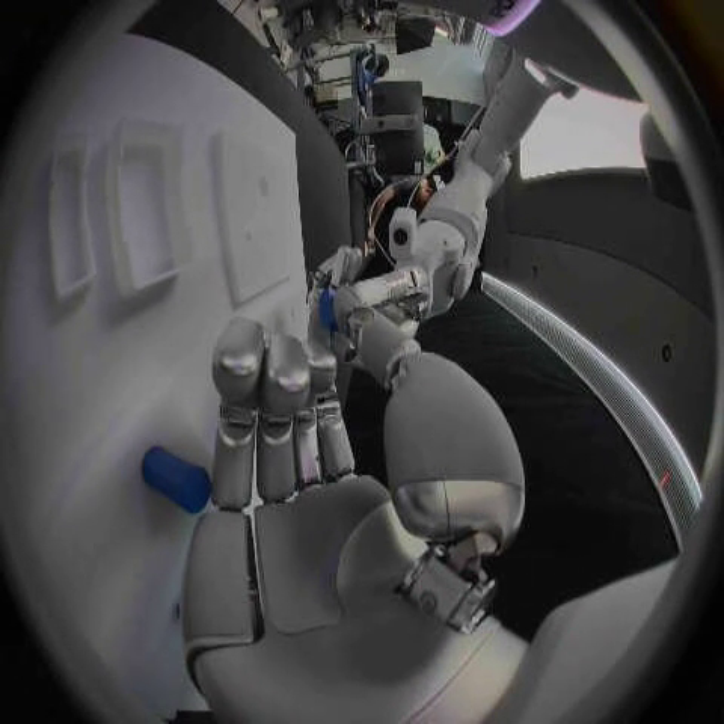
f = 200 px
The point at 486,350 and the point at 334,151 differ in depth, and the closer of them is the point at 334,151.
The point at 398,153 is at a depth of 1034 millimeters.
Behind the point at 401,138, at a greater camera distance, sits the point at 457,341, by 748 millimeters.
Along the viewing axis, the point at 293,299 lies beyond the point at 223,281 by 121 millimeters.
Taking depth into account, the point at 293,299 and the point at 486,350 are 1771 millimeters apart.
